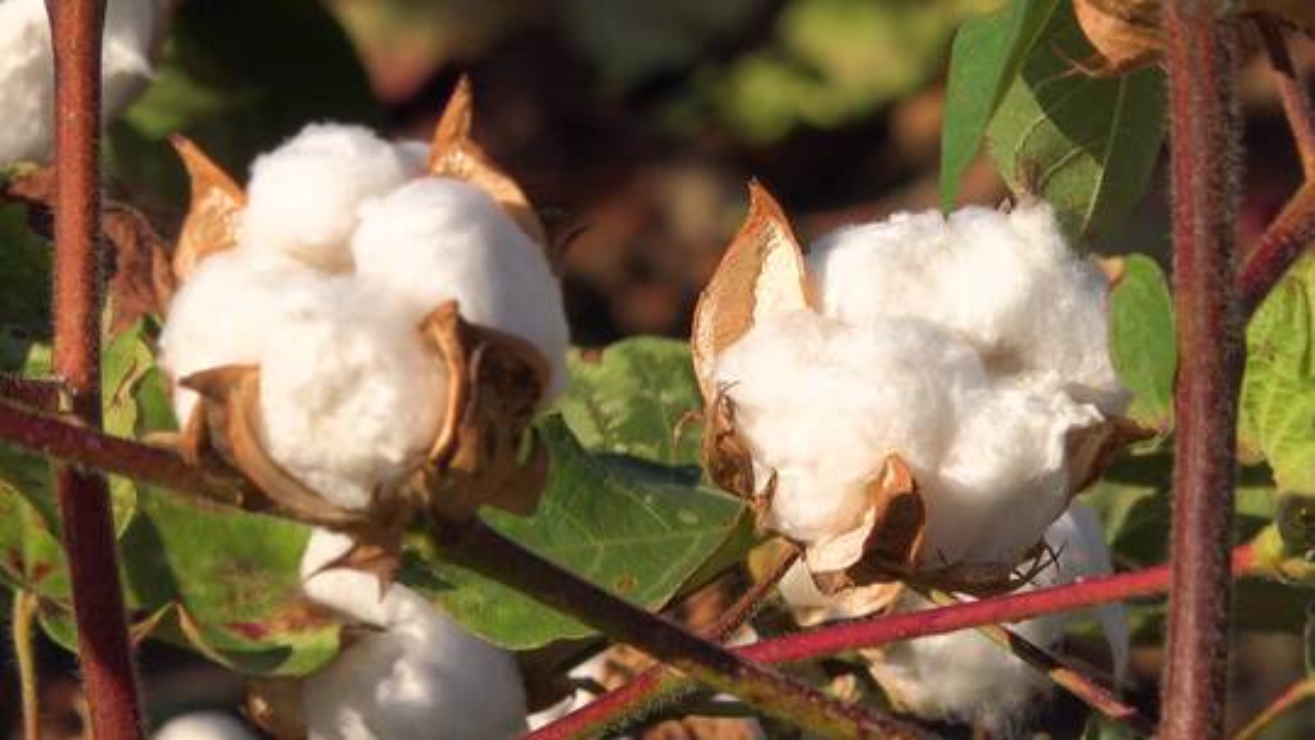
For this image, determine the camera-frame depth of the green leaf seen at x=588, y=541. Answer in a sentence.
It's roughly 72.5 cm from the lens.

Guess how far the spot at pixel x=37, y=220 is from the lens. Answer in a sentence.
I'd say 78.2 cm.

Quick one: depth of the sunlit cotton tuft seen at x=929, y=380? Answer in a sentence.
It's 63.3 cm away.

